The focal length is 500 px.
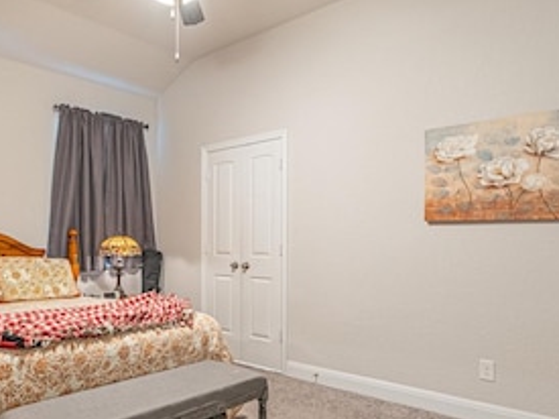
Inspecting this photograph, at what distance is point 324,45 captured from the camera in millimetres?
4128

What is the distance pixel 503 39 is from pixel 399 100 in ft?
2.25

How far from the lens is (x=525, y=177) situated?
10.4 feet

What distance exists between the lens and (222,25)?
4381 millimetres

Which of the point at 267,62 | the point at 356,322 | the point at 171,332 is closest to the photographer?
the point at 171,332

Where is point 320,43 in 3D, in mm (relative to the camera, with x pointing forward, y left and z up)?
(4151, -273, 1276)

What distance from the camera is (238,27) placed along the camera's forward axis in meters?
4.43

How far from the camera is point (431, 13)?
3.62m

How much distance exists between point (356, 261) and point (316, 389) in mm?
1021

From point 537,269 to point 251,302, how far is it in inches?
88.7

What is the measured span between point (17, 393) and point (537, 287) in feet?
9.31

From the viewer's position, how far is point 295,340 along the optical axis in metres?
4.11

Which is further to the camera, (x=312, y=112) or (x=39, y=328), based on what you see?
(x=312, y=112)

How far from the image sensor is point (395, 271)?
3.64 metres

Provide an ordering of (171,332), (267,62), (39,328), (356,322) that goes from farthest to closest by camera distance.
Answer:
(267,62) > (356,322) > (171,332) > (39,328)

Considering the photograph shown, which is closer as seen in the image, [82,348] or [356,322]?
[82,348]

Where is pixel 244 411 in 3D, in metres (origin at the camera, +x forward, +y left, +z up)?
(3.17, 0.24, -1.33)

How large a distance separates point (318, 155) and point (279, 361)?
1730 millimetres

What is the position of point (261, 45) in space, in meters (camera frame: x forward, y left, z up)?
(4.54, 0.21, 1.40)

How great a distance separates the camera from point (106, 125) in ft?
15.9

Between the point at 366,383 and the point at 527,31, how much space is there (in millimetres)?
2462

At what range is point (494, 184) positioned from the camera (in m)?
3.26

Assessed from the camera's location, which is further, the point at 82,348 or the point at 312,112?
the point at 312,112
